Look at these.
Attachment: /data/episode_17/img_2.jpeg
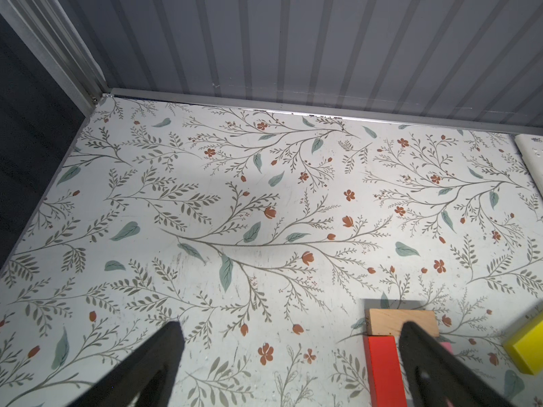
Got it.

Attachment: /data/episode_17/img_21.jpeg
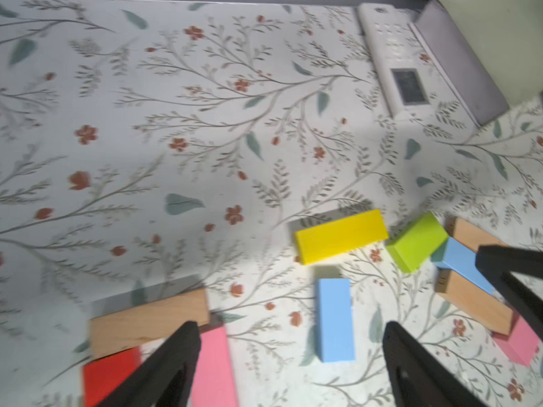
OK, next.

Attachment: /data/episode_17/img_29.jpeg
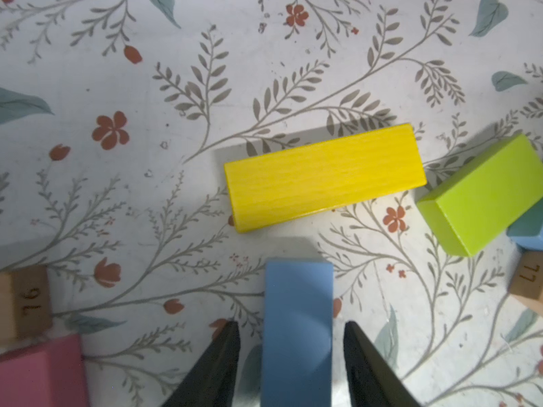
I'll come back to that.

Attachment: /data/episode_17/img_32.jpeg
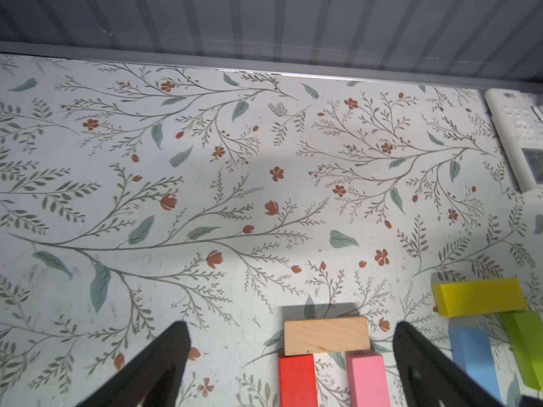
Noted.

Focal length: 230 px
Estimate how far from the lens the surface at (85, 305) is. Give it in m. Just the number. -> 0.21
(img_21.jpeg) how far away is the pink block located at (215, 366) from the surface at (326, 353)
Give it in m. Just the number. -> 0.08
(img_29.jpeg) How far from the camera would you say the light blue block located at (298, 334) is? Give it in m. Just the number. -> 0.09
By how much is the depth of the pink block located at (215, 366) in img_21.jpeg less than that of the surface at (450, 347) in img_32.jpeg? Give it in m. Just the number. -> 0.04
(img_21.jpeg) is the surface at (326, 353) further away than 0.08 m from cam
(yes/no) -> Yes
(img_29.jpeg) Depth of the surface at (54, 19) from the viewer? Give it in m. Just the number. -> 0.12
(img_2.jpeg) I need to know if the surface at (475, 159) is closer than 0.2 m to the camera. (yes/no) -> No
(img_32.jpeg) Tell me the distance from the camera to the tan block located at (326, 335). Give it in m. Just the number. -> 0.20
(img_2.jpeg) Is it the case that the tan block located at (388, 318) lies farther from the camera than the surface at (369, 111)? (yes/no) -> No
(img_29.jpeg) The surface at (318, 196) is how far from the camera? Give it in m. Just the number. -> 0.10
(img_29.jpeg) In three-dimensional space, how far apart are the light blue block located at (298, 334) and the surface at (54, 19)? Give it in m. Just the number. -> 0.18
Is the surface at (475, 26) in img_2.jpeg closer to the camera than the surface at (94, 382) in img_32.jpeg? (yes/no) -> No
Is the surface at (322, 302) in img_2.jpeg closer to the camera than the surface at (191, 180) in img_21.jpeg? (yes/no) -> No
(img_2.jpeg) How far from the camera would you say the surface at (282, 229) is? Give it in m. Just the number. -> 0.30
